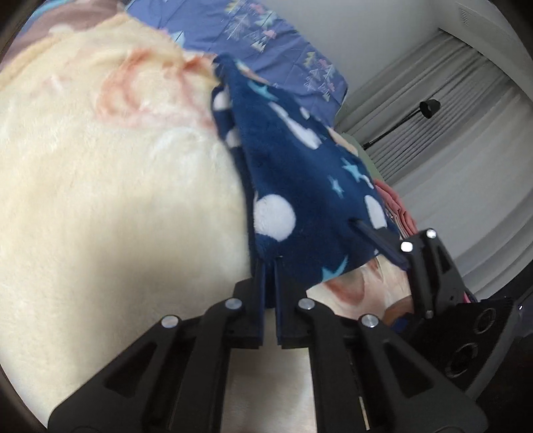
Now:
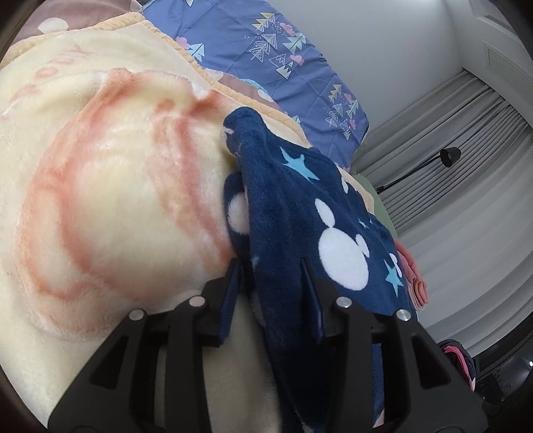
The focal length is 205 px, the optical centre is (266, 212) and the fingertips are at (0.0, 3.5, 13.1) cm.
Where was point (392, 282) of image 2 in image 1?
[351, 172]
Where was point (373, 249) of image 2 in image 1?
[330, 149]
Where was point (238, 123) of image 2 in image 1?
[221, 60]
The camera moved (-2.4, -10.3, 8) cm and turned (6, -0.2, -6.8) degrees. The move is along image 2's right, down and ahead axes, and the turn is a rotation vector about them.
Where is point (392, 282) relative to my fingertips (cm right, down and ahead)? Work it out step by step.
In image 1: (351, 172)
Lens distortion: too large to triangulate
Depth by eye ≈ 20.7 cm
Right of the camera ≈ 15.6 cm
Down from the camera ≈ 8.7 cm
Offset = (right, down, depth) - fingertips = (15.6, 8.7, 20.7) - (0.0, 3.5, 13.1) = (15.6, 5.2, 7.6) cm
Between the fingers? no
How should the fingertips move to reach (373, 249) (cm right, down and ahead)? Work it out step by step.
In image 1: (330, 149)
Lens distortion: too large to triangulate
Depth by eye ≈ 21.9 cm
Right of the camera ≈ 12.9 cm
Down from the camera ≈ 4.5 cm
Offset = (right, down, depth) - fingertips = (12.9, 4.5, 21.9) - (0.0, 3.5, 13.1) = (12.9, 1.0, 8.8) cm
Between the fingers? no
